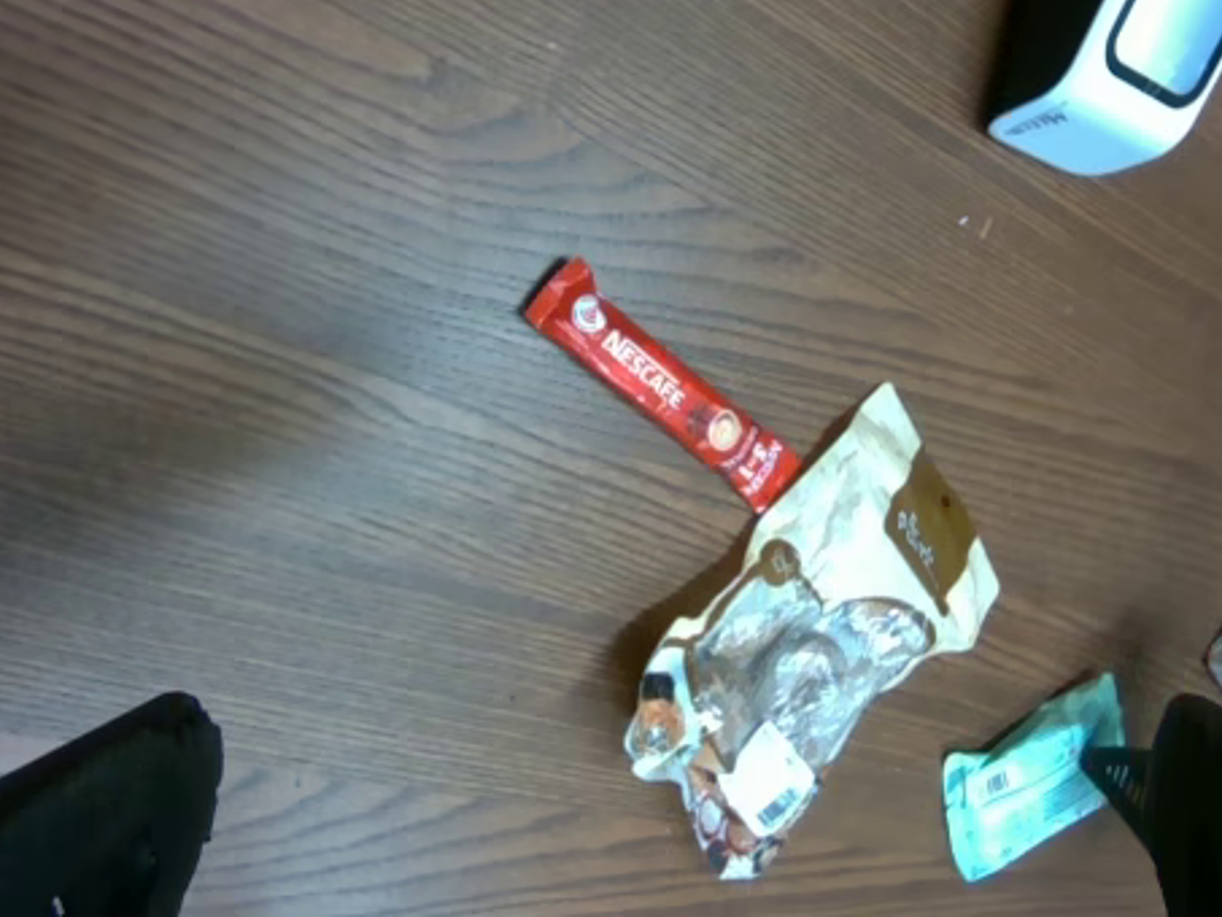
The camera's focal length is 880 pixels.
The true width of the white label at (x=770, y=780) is 3.9 centimeters.
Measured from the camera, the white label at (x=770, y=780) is 41.7 centimeters away.
